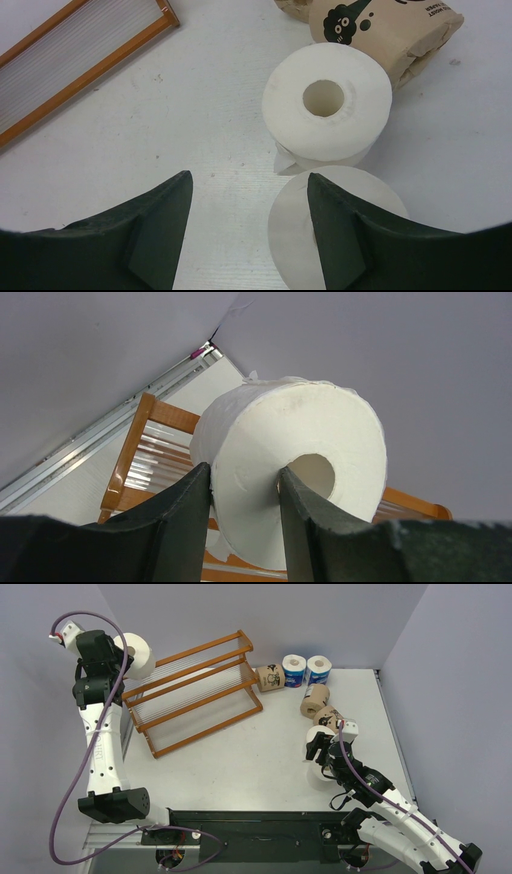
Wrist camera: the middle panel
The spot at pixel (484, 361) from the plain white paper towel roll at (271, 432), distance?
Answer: 40.0 centimetres
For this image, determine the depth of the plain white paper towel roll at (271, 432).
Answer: 13.0 centimetres
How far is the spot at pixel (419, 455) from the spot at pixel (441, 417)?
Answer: 10.3 centimetres
